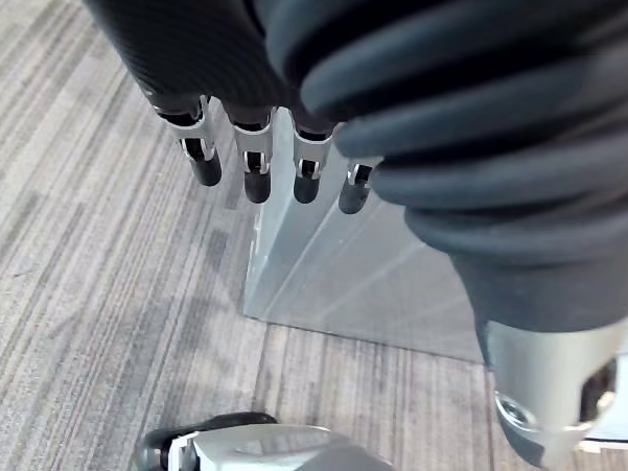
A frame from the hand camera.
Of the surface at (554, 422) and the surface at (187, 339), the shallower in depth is the surface at (554, 422).
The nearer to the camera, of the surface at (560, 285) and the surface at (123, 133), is the surface at (560, 285).
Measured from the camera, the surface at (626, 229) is seven centimetres away.
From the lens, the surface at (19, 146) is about fifty-six centimetres away.
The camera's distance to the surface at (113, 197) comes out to fifty-six centimetres.
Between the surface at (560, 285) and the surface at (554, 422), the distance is eight centimetres.
